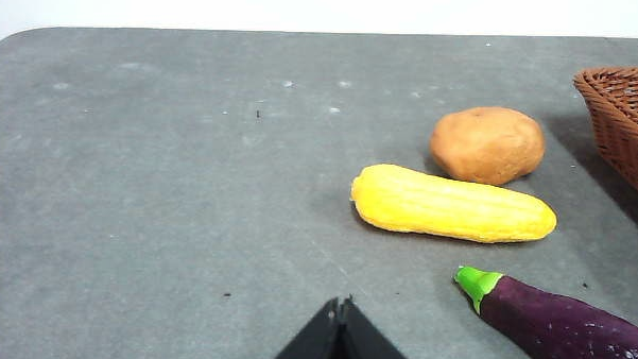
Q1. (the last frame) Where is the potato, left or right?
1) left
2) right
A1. 2) right

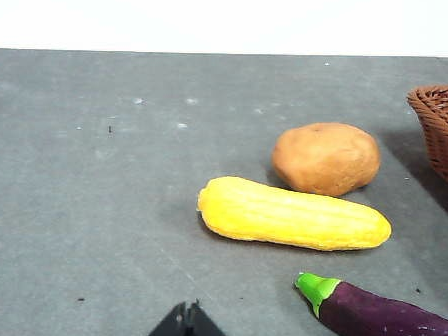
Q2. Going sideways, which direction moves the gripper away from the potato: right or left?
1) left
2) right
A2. 1) left

